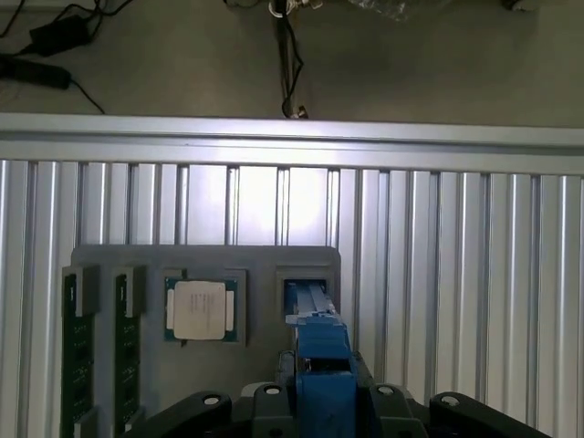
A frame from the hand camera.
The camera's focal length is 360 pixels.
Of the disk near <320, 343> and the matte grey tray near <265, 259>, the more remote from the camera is the matte grey tray.
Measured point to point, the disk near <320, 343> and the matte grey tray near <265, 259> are sixteen centimetres apart.
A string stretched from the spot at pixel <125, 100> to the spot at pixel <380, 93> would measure eighty-one centimetres.
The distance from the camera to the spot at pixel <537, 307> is twenty-eight centimetres.
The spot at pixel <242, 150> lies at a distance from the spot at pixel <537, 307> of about twenty-six centimetres.
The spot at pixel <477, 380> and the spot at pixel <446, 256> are ten centimetres apart.
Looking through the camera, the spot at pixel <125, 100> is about one hundred thirteen centimetres away.
